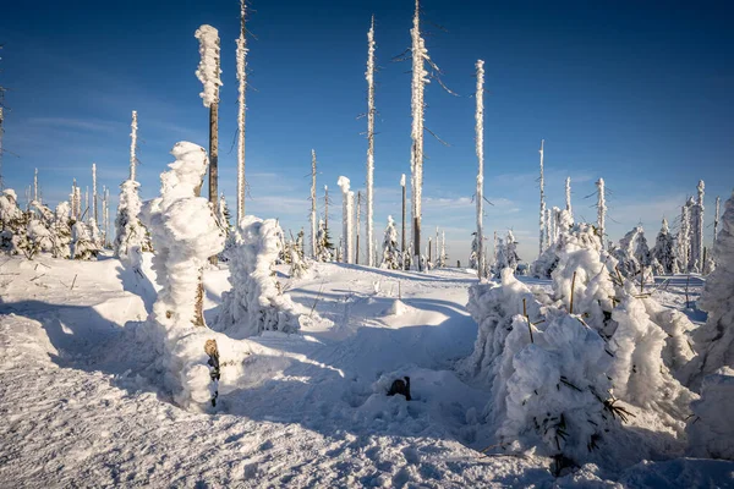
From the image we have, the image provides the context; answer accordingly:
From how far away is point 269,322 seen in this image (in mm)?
7945

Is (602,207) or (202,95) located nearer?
(202,95)

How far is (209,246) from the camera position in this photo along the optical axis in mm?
5555

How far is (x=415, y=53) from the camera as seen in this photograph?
17719 millimetres

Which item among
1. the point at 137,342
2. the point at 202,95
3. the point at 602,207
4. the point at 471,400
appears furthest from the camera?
the point at 602,207

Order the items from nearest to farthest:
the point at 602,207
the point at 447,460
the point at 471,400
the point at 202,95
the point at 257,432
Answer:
the point at 447,460 → the point at 257,432 → the point at 471,400 → the point at 202,95 → the point at 602,207

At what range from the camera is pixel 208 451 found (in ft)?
10.7

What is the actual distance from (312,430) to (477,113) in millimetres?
16512

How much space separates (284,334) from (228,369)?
2161 millimetres

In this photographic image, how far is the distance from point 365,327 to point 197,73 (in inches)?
511

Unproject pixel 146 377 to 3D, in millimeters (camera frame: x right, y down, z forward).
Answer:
(-3353, 2016, 5160)

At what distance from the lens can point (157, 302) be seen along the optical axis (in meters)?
5.87

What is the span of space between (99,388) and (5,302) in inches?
263

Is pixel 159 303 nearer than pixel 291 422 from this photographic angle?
No

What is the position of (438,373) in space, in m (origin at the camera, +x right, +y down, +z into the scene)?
(1.15, 2.08, 5.48)

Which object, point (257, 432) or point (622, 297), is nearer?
point (257, 432)

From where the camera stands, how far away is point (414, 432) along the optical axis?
3869mm

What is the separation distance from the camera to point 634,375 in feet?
13.5

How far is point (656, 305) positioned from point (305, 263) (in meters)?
12.0

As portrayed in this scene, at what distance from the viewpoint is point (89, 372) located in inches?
202

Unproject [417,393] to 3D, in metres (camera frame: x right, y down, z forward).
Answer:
(0.75, 2.20, 5.02)

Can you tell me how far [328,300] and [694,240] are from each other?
38.8m

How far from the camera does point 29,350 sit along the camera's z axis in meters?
5.54
